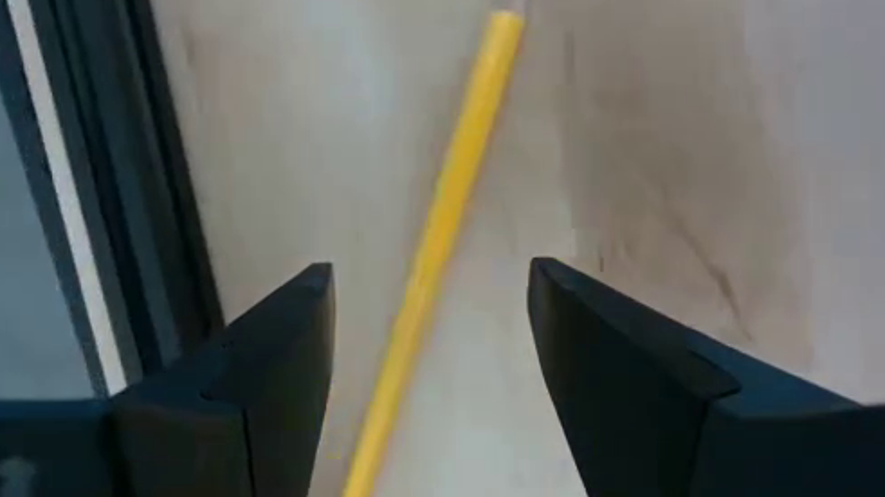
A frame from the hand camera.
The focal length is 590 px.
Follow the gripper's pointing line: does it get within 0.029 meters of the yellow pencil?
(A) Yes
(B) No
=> (B) No
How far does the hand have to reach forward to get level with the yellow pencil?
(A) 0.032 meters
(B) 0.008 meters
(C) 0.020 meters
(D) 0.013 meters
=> (A) 0.032 meters
